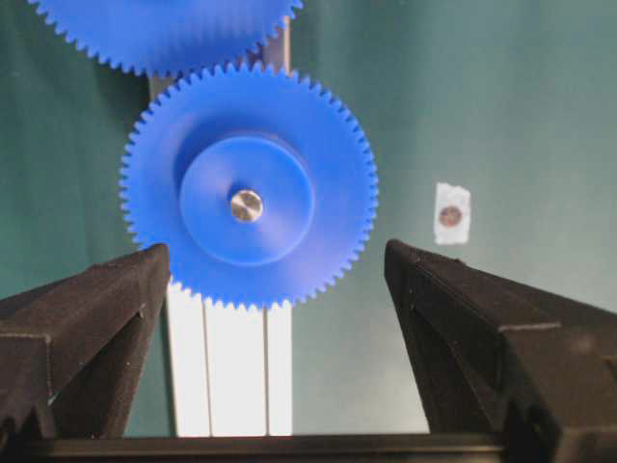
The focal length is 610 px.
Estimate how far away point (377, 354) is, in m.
0.35
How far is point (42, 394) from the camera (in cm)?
9.4
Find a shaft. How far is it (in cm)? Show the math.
Position in the image: (246, 204)
Edge pixels: (246, 189), (246, 221)
Apparent span = 221 − 189 = 32 px
Real span ≈ 1.2 cm
Depth = focal length × real span ÷ apparent span = 610 × 1.2 ÷ 32 = 22.9 cm
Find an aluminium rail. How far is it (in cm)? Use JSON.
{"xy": [232, 367], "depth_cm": 32.2}
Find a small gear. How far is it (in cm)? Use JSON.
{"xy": [248, 183], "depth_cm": 22.8}
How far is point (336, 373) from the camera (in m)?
0.35
